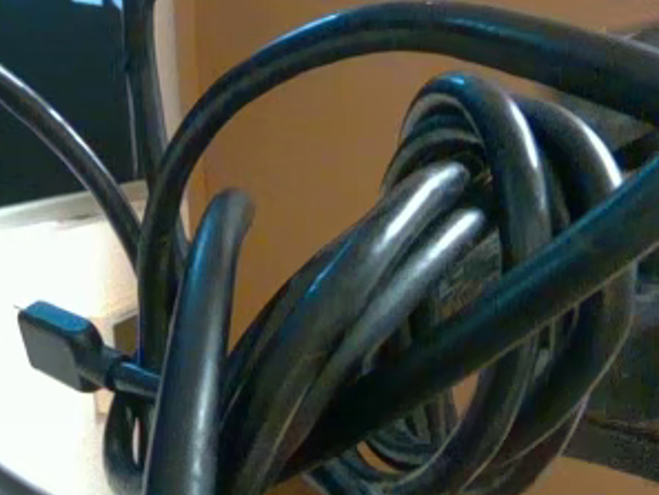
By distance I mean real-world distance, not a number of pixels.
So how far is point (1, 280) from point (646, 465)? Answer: About 62.0 centimetres apart.
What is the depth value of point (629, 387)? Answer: Estimated at 20.1 centimetres.
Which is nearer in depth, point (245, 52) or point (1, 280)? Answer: Point (1, 280) sits closer.
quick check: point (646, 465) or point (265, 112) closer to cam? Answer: Point (646, 465) is closer.
